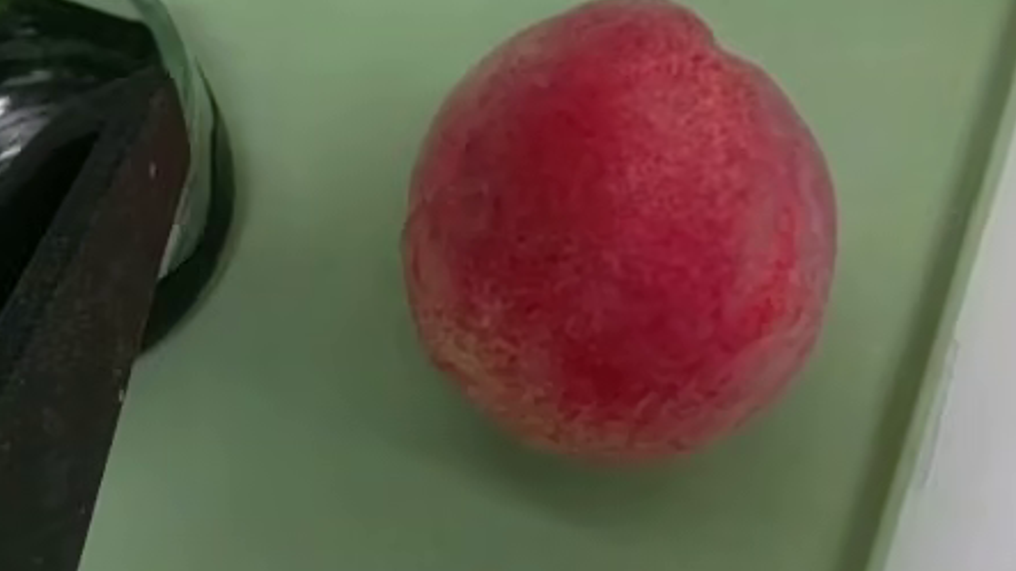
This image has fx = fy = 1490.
Operator: I'm about to grab the pinkish-red peach. How wide is it? Round it.
Robot: I'd estimate 3 inches.
